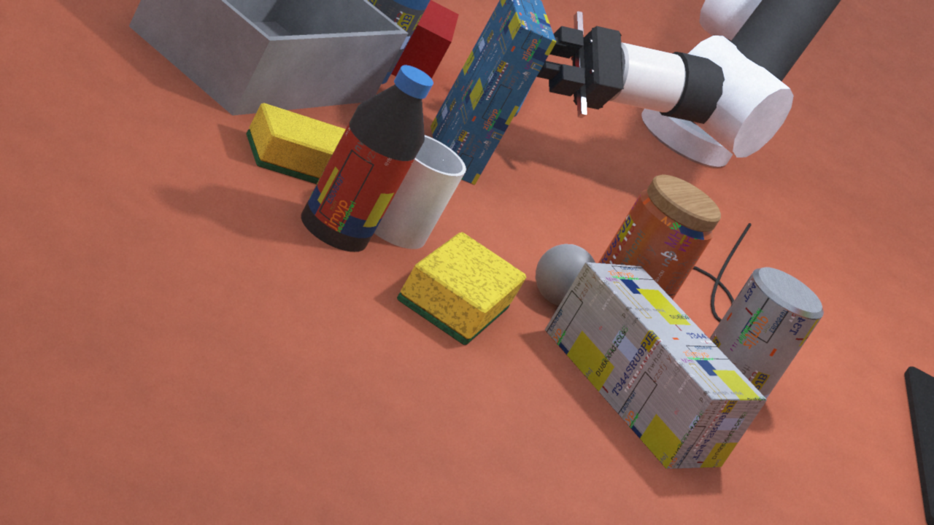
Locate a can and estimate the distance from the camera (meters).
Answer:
(767, 326), 1.788 meters

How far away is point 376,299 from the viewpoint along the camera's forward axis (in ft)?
5.446

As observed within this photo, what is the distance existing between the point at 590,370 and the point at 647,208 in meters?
0.164

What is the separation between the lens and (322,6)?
6.610 ft

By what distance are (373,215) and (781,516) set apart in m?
0.426

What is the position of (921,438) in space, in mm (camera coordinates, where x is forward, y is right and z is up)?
(1932, 438, -170)

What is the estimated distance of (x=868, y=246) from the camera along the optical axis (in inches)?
92.91

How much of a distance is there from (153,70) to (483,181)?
1.148 feet

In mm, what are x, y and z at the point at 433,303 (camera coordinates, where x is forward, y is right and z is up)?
(1664, -28, -34)

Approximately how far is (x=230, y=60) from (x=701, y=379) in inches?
20.52

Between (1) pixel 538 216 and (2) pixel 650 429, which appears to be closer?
(2) pixel 650 429

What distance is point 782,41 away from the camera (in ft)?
6.868

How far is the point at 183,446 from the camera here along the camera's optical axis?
4.434 ft

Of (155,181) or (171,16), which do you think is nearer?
(155,181)

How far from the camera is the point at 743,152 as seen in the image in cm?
207.9

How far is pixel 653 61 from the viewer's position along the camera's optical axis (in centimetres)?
202.0

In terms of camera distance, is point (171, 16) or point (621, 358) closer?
point (621, 358)

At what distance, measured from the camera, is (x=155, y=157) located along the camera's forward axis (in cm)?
168.0
